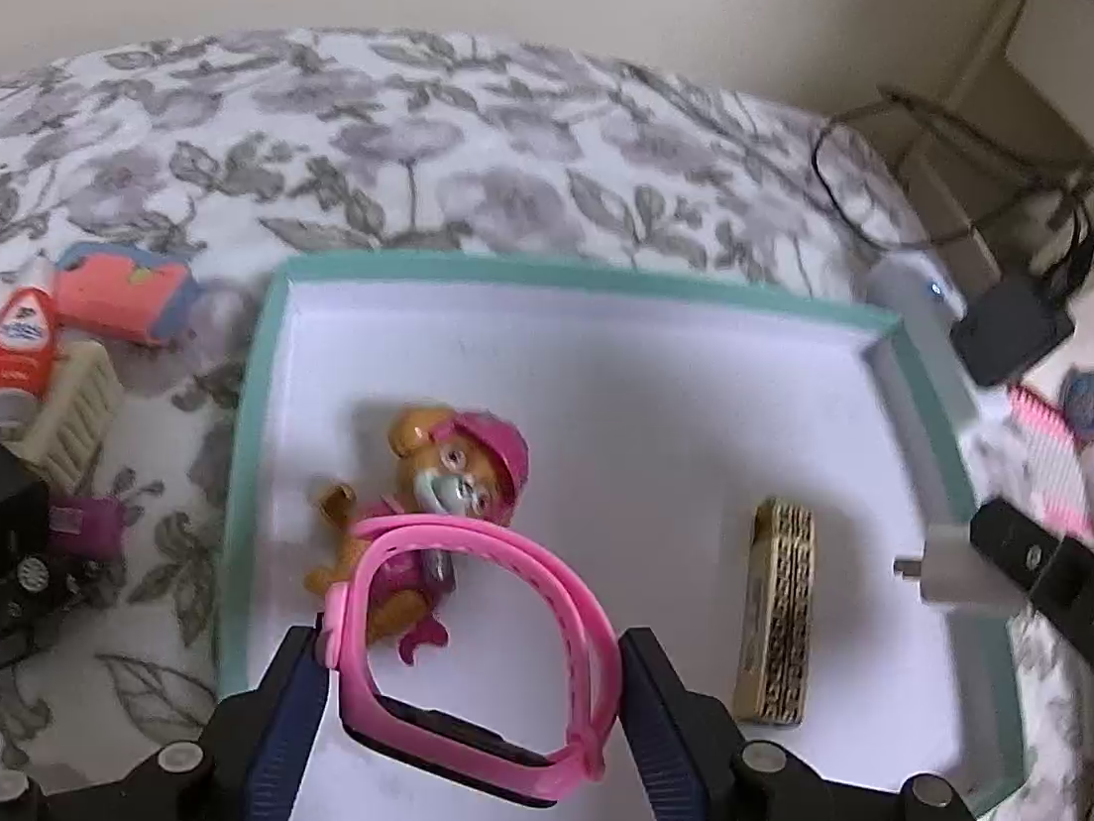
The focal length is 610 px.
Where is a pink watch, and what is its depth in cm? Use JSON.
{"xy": [443, 746], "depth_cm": 10.7}
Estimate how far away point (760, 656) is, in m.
0.176
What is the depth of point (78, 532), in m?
0.172
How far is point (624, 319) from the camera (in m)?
0.243
